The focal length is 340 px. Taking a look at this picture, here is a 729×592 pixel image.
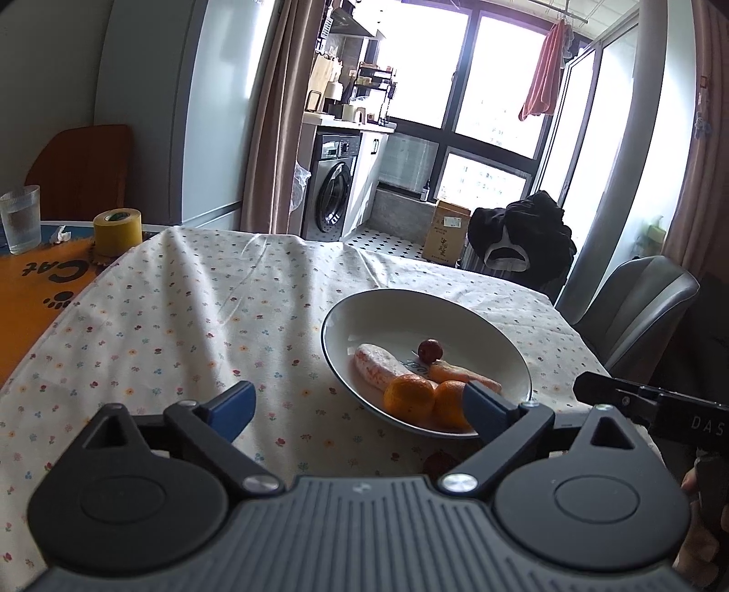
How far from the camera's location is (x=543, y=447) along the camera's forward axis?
0.262 feet

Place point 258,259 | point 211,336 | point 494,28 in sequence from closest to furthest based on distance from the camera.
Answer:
point 211,336
point 258,259
point 494,28

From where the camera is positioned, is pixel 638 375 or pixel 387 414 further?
pixel 638 375

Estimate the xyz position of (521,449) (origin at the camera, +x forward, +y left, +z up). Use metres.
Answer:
(0.069, -0.039, -0.035)

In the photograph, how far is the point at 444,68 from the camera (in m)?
2.244

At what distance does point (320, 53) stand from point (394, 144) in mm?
1456

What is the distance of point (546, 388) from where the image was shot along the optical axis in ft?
1.127

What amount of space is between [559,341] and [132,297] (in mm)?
571

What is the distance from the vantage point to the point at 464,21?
77.55 inches

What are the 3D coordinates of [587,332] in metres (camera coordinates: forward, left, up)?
(1.116, -0.897, -0.113)

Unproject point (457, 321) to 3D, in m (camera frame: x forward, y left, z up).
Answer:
(0.375, -0.111, -0.021)

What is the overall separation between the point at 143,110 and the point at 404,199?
2.247 metres

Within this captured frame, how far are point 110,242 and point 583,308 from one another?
150.2 cm

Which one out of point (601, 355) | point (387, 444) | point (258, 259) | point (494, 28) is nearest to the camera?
point (387, 444)

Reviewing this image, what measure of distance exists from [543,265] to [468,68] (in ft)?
6.665

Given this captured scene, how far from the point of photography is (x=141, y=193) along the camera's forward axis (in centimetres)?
85.6

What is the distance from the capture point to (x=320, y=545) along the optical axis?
44 millimetres

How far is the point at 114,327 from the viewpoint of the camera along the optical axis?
0.906 ft

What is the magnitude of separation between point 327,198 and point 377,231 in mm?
1060

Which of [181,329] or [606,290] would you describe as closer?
[181,329]

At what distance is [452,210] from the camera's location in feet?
7.799

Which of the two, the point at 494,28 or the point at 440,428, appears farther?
the point at 494,28

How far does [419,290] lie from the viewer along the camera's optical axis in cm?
48.7
